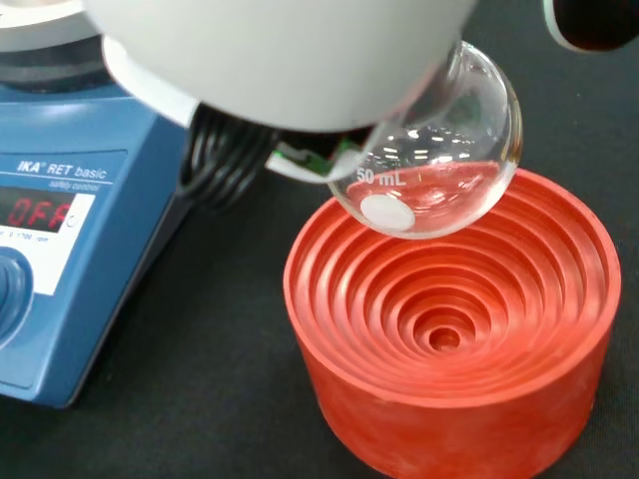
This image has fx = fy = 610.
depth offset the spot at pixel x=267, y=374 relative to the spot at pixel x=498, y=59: -11 centimeters
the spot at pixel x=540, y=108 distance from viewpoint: 29 centimeters
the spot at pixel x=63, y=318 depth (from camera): 21 centimeters
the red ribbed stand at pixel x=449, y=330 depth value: 20 centimeters
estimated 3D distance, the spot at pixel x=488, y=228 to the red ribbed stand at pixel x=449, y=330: 4 centimeters
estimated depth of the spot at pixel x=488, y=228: 20 centimeters
